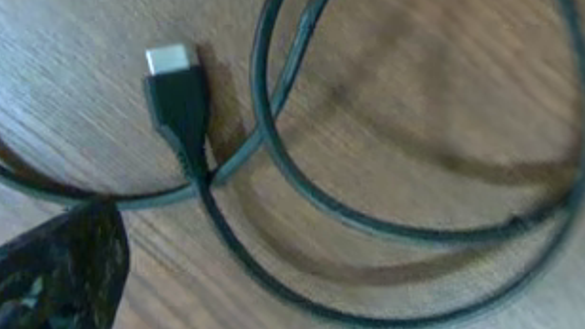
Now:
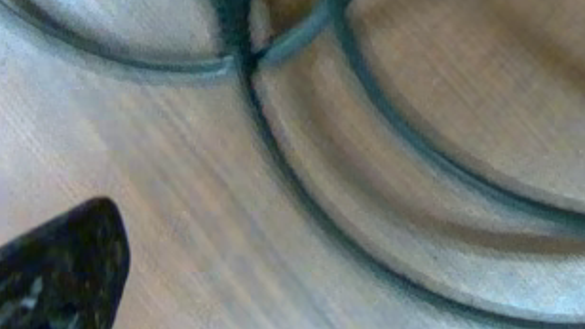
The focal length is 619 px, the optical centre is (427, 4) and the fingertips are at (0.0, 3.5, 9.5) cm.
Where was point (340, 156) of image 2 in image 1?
[276, 240]
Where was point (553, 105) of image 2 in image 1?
[412, 173]
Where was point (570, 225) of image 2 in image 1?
[435, 249]
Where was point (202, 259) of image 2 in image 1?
out of view
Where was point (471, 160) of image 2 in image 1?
[367, 219]
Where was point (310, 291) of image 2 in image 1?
out of view
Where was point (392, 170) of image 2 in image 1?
[316, 237]
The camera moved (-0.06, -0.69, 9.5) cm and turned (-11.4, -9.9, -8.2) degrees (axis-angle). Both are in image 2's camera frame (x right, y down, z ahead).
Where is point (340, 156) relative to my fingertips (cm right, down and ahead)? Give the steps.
Match in image 1: (276, 240)
Lens distortion: small
Corrected for the turn = (276, 240) rotated by (11.4, 9.9, 8.2) degrees = (369, 88)
Parallax in y = 88 - 156 = -68 px
Pixels from centre = 88 - 4 = 84 px
Depth = (focal length * move down - pixels from centre * move ahead) / parallax = (619 * (-0.69) - 84 * 9.5) / (-68) = (-427.11 - 798) / (-68) = -1225.11 / (-68) = 18.0 cm
Right of the camera = (x - centre x) * depth / focal length = (340 - 427) * 18.0 / 619 = -2.5 cm
Down from the camera = (y - centre y) * depth / focal length = (156 - 4) * 18.0 / 619 = 4.4 cm
Offset = (right, down, depth) - fingertips = (-2.5, 4.4, 18.0) - (0.0, 3.5, 9.5) = (-2.5, 0.9, 8.5) cm
Would closing now pinch that exact spot? no
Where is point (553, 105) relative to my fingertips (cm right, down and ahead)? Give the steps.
Match in image 1: (412, 173)
Lens distortion: small
Corrected for the turn = (412, 173) rotated by (11.4, 9.9, 8.2) degrees = (504, 51)
Parallax in y = 51 - 105 = -54 px
Pixels from centre = 51 - 4 = 47 px
Depth = (focal length * move down - pixels from centre * move ahead) / parallax = (619 * (-0.69) - 47 * 9.5) / (-54) = (-427.11 - 446.5) / (-54) = -873.61 / (-54) = 16.2 cm
Right of the camera = (x - centre x) * depth / focal length = (553 - 427) * 16.2 / 619 = 3.3 cm
Down from the camera = (y - centre y) * depth / focal length = (105 - 4) * 16.2 / 619 = 2.6 cm
Offset = (right, down, depth) - fingertips = (3.3, 2.6, 16.2) - (0.0, 3.5, 9.5) = (3.3, -0.9, 6.7) cm
Would closing now pinch that exact spot? no
